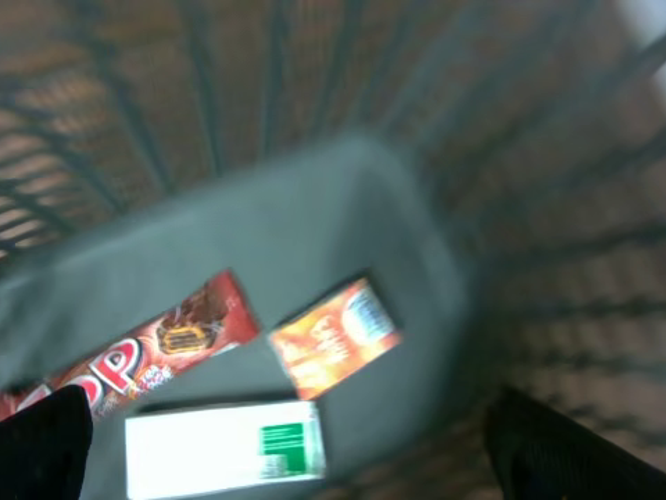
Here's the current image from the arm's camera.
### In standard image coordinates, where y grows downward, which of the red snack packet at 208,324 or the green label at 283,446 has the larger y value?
The green label

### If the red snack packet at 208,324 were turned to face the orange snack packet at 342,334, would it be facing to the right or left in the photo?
Right

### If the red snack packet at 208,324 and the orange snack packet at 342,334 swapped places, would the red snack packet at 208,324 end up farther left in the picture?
No

